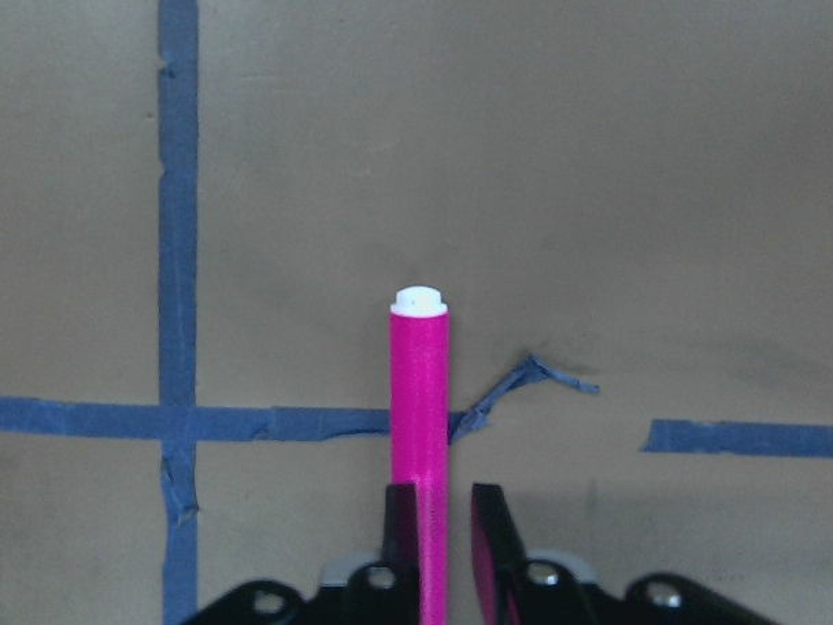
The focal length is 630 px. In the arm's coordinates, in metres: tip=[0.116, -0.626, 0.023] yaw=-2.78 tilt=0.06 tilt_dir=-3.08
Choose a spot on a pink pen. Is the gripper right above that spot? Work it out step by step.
Pink pen: pixel (419, 317)
Where the gripper would land: (439, 508)
Offset right in the image ≈ -0.005 m
Offset up in the image ≈ 0.053 m
Image right, in the arm's axes = (cos(yaw), sin(yaw)) = (cos(-2.78), sin(-2.78)) = (-0.935, -0.354)
Image up, in the arm's axes = (-sin(yaw), cos(yaw)) = (0.354, -0.935)
Move = offset right * image right + offset up * image up = -0.005 * (-0.935, -0.354) + 0.053 * (0.354, -0.935) = (0.023, -0.048) m
New position = tip + move = (0.116, -0.626) + (0.023, -0.048) = (0.139, -0.674) m
Distance to move = sqrt(0.023^2 + (-0.048)^2) = 0.053 m
Lined up (within 0.02 m)? 0.053 >= 0.02, so no
